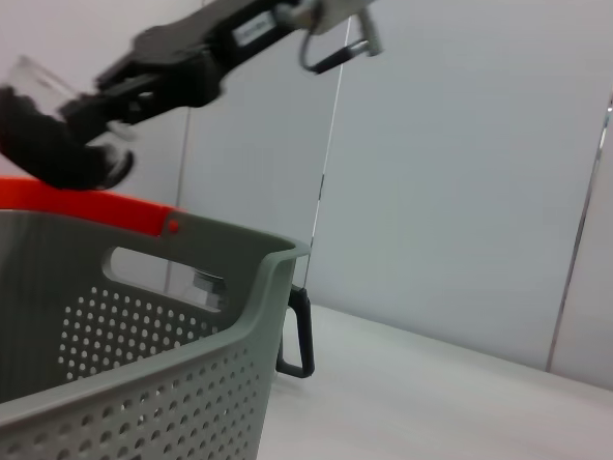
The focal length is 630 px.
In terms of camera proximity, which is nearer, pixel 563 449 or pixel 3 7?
pixel 3 7

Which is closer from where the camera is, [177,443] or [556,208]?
[177,443]

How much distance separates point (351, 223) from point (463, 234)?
0.583ft

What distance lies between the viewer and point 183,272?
2.324ft

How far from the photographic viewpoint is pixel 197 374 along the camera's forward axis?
0.29 metres

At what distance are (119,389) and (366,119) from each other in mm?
791

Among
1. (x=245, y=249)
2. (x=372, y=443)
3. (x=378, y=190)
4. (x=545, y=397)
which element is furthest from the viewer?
(x=378, y=190)

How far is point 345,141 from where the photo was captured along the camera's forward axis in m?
1.00

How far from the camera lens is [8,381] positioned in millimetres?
485

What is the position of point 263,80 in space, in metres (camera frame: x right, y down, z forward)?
(-0.069, -0.242, 1.024)

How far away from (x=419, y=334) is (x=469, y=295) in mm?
99

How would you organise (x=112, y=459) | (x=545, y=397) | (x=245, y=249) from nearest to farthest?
1. (x=112, y=459)
2. (x=245, y=249)
3. (x=545, y=397)

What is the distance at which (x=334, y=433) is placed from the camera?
581mm

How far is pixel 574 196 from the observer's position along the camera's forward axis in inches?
33.86

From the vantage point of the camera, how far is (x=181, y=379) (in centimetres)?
28.4

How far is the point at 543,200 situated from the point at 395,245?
224 millimetres

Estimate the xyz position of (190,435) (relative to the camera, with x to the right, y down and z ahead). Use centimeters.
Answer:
(-5.6, 9.9, 30.3)

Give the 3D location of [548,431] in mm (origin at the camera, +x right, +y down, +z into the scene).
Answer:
(254, 212, 669)

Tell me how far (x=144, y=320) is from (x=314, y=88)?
626 millimetres

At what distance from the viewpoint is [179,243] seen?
1.469 feet

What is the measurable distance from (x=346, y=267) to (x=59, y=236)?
59.6 cm

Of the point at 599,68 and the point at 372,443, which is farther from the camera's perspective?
the point at 599,68

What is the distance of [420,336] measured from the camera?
953mm
